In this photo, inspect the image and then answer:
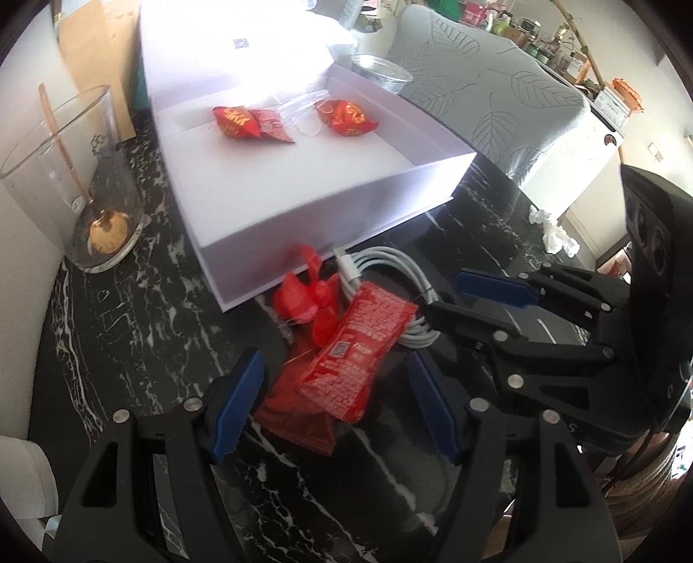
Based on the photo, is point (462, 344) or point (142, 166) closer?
point (462, 344)

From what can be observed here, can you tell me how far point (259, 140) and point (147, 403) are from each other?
23.5 cm

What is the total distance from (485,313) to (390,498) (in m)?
0.143

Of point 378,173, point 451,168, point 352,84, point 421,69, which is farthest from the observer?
point 421,69

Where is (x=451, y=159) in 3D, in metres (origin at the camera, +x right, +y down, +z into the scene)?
(0.083, -0.088, 0.167)

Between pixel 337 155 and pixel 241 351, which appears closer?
pixel 241 351

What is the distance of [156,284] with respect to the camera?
0.467 ft

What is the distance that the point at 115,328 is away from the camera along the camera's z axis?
122mm

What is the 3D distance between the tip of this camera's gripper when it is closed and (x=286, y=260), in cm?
5.5

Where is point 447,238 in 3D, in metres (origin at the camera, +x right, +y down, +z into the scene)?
(0.091, -0.033, 0.206)

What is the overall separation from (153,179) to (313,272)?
182 mm

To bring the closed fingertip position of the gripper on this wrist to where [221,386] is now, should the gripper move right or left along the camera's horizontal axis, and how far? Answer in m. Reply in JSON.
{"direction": "left", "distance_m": 0.041}

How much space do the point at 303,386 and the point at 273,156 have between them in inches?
7.54

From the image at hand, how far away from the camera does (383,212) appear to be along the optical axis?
0.173 m

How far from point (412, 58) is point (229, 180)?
50.6 cm

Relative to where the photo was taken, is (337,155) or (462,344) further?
(337,155)

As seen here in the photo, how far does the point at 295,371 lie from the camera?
0.410 ft

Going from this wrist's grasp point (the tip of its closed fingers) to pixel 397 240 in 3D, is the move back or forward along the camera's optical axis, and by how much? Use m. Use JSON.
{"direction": "forward", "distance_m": 0.064}

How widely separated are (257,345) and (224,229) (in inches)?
3.33

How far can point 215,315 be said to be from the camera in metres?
0.142

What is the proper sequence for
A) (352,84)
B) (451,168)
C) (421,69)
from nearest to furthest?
(451,168) → (352,84) → (421,69)

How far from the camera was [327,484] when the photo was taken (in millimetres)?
107

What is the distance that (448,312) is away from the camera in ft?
0.433

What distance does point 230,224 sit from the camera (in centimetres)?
17.2

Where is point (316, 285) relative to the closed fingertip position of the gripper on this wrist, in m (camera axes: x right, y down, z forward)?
(-0.010, -0.032, 0.001)

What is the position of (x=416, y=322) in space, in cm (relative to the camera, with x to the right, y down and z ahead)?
(4.6, 2.6, 15.1)

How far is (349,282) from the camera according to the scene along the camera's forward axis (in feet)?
0.510
